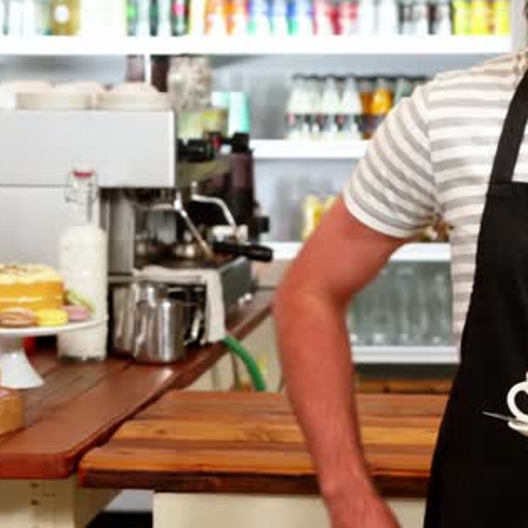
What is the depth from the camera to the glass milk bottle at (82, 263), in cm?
337.5
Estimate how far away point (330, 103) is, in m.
5.820
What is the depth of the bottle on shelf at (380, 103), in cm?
584.0
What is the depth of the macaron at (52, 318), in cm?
303.9
